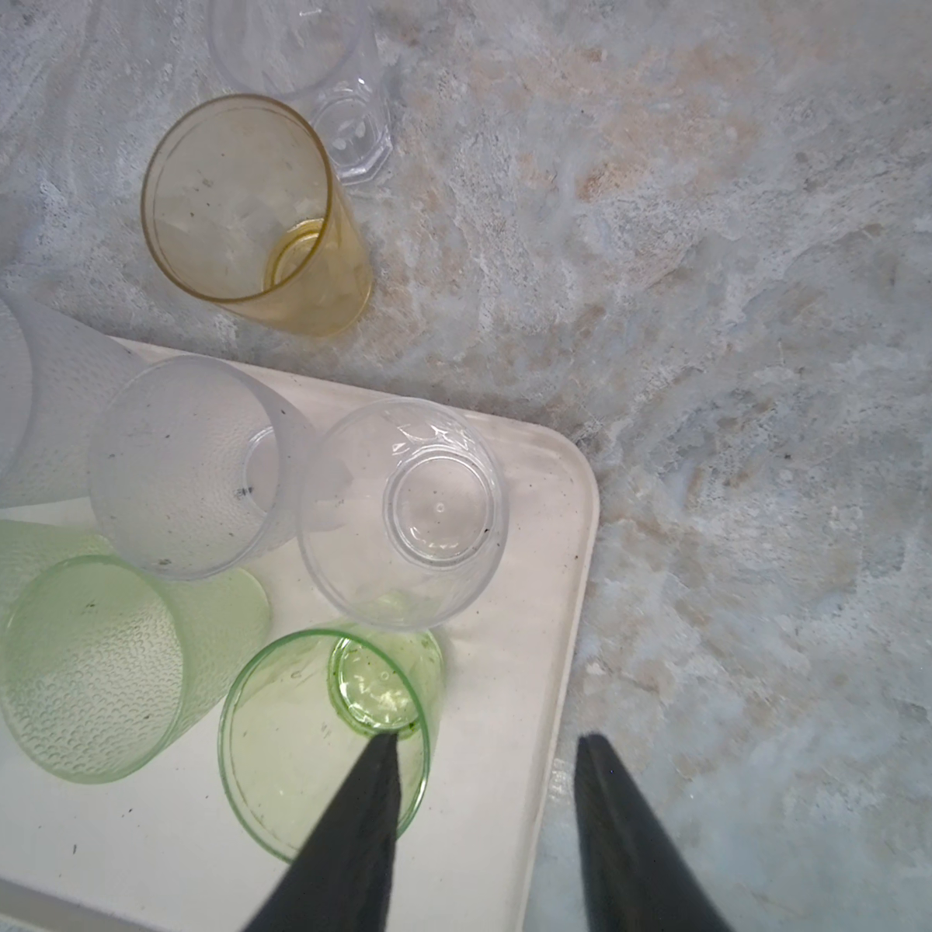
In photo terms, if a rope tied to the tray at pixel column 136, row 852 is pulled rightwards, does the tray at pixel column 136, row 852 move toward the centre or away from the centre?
Toward the centre.
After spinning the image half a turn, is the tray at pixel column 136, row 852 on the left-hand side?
No.
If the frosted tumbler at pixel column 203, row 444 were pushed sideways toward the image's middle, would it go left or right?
Right.
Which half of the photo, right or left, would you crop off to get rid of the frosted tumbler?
Left.
